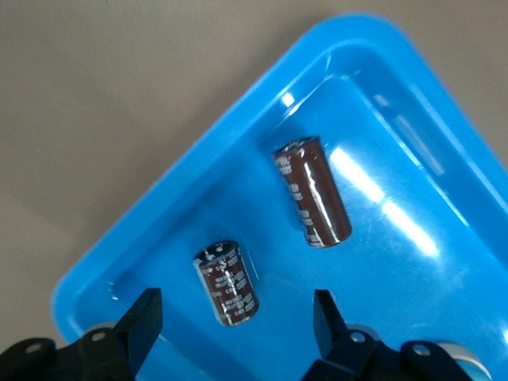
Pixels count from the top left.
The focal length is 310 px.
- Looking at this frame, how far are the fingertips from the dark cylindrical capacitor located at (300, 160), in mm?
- 87 mm
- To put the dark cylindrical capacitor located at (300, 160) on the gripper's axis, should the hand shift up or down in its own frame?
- up
